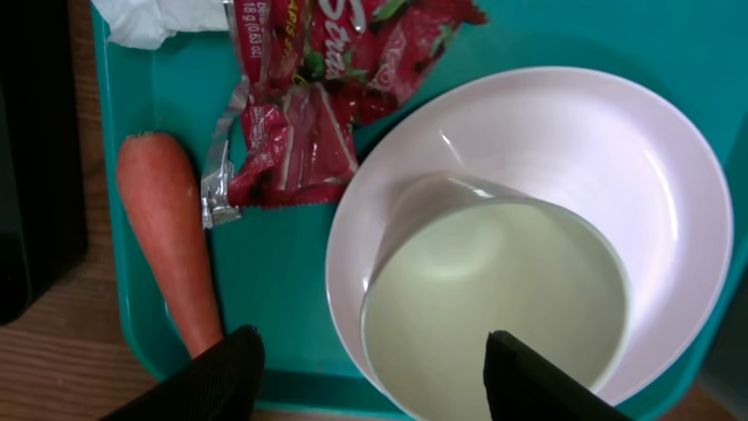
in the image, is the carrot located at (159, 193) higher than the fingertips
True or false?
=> True
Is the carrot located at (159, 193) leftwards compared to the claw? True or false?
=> True
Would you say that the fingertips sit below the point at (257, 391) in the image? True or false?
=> False
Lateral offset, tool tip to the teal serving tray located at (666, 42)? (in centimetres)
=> 12.9 to the right
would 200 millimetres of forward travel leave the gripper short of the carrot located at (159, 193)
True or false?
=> False
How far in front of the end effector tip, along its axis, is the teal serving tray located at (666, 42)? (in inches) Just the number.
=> 4.4
